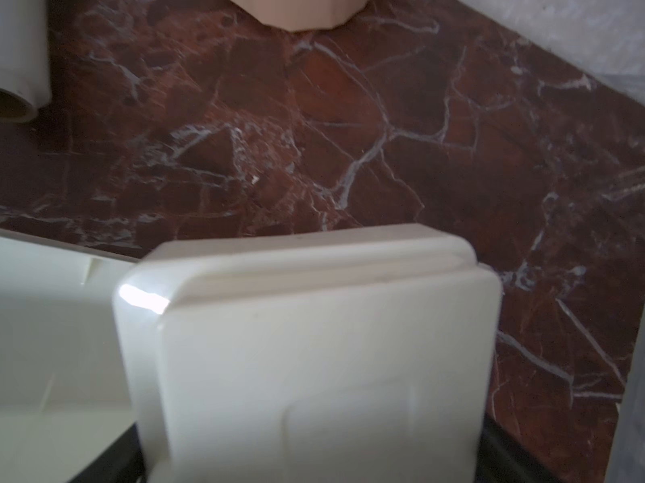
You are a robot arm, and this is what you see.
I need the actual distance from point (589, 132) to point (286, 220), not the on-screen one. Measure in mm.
294 mm.
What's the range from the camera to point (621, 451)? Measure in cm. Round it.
22 cm.
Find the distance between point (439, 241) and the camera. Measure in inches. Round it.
3 in.
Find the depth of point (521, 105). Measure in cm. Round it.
26 cm.
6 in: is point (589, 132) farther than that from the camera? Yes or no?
Yes.
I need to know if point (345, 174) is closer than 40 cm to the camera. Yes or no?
Yes.
